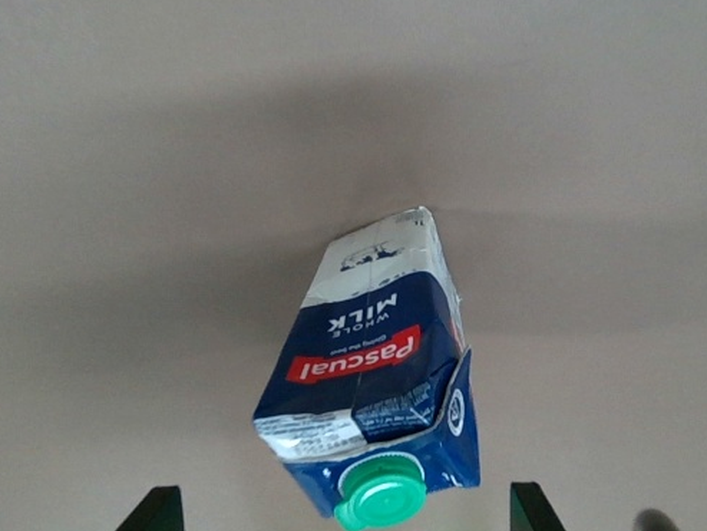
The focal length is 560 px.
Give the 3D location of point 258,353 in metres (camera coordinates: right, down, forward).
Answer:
(-0.072, 0.068, 0.429)

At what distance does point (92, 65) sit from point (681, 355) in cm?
44.0

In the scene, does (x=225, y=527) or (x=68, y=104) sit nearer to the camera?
(x=68, y=104)

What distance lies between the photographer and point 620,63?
313 mm

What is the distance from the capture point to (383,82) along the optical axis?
13.21 inches

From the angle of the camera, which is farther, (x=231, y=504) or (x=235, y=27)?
(x=231, y=504)

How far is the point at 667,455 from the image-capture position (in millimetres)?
421

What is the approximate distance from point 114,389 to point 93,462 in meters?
0.09

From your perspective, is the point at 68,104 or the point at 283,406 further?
the point at 68,104

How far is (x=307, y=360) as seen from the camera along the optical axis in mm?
237

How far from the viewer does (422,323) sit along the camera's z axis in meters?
0.23

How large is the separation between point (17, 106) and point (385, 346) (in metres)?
0.30

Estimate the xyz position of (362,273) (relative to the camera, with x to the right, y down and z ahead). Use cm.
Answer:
(0.5, 0.4, 30.2)

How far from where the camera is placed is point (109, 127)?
0.37 meters

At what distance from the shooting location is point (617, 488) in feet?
1.45

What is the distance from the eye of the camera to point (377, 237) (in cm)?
34.3

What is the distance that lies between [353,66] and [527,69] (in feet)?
0.33

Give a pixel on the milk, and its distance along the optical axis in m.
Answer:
[373,382], 0.208 m
